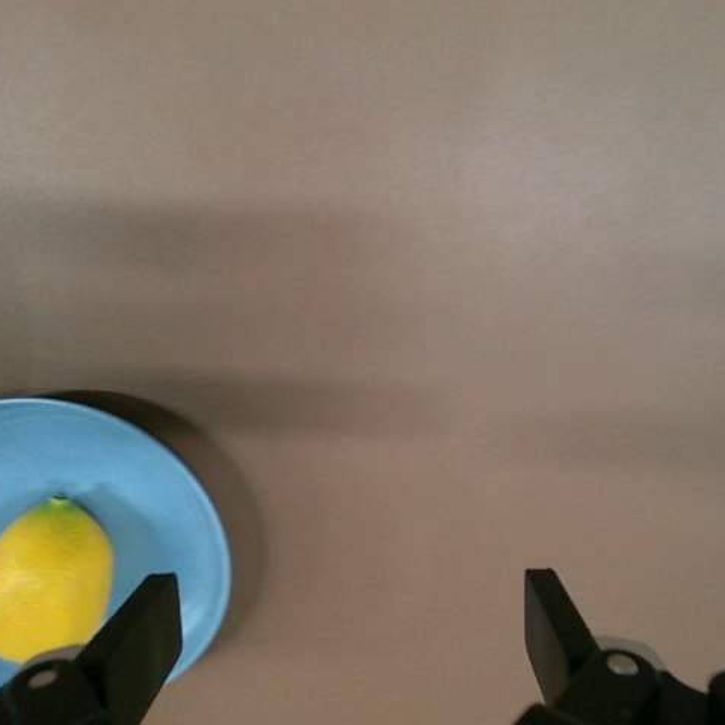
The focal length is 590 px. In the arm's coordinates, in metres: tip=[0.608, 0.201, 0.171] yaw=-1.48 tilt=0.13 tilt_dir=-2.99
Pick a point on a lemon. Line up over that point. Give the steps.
Lemon: at (46, 580)
Spot straight below the gripper: (368, 393)
Error right in the picture ≈ -0.163 m
Error up in the picture ≈ -0.078 m
Picture right, in the arm's axes = (cos(yaw), sin(yaw)) = (cos(-1.48), sin(-1.48)) = (0.091, -0.996)
Picture up, in the arm's axes = (-sin(yaw), cos(yaw)) = (0.996, 0.091)
Move = error right × picture right + error up × picture up = -0.163 × (0.091, -0.996) + (-0.078) × (0.996, 0.091) = (-0.093, 0.155) m
New position = tip + move = (0.608, 0.201) + (-0.093, 0.155) = (0.515, 0.356) m
Distance to move = √((-0.093)² + 0.155²) = 0.181 m
Lined up already (within 0.02 m)? 0.181 ≥ 0.02, so no
